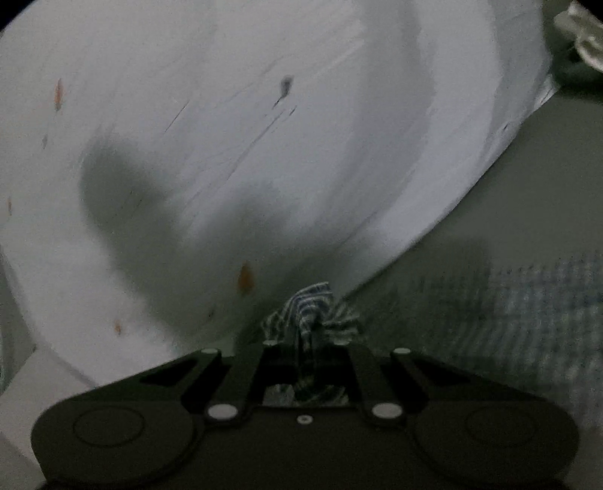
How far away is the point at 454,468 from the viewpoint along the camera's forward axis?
0.034m

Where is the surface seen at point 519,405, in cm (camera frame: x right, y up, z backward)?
(5.2, -3.5, -4.6)

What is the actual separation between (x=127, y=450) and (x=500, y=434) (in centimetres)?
7.5

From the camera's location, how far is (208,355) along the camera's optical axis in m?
0.086

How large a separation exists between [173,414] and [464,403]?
0.067 meters

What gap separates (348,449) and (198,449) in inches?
1.14

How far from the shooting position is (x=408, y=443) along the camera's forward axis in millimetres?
44

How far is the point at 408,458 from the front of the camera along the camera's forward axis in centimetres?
4.0

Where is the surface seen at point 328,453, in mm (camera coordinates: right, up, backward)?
(4, -36, -43)

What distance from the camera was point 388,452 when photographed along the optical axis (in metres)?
0.042

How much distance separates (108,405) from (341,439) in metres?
0.055

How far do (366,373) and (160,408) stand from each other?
5.7cm

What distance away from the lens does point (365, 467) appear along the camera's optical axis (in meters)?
0.039

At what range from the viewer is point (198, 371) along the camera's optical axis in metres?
0.074

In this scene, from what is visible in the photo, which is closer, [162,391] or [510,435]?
[510,435]

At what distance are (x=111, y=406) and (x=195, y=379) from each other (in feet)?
0.085

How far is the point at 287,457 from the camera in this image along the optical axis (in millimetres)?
42

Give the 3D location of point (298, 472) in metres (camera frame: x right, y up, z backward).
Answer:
(-0.001, -0.037, -0.038)

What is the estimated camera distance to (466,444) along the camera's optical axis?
39 millimetres
